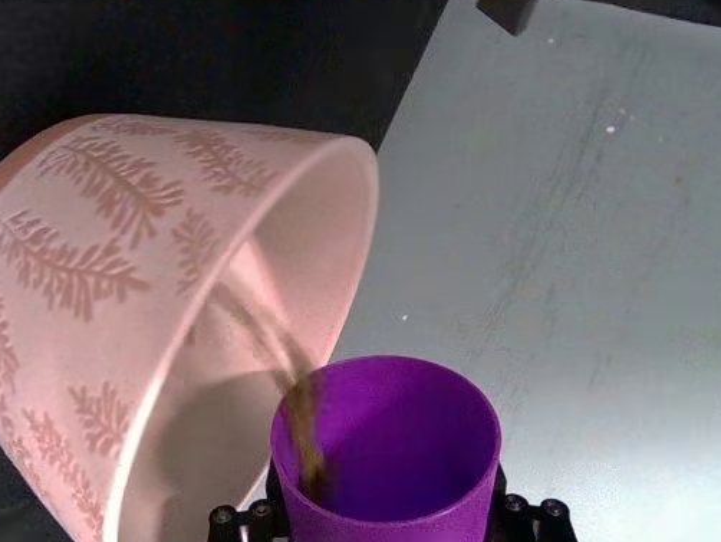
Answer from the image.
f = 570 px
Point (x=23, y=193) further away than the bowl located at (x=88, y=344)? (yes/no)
Yes.

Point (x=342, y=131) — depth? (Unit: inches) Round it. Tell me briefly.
About 14 in.

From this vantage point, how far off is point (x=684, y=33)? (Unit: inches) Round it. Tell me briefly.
Around 28 in.

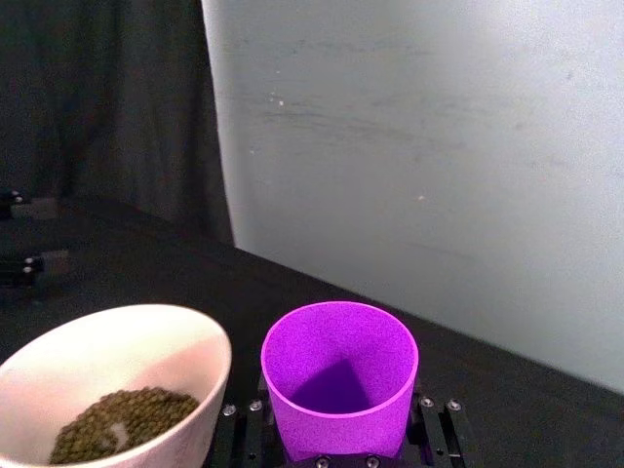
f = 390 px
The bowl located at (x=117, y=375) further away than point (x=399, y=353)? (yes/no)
Yes.

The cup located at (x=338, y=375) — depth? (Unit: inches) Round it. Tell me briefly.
About 6 in.

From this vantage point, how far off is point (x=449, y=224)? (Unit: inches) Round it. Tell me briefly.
Around 26 in.

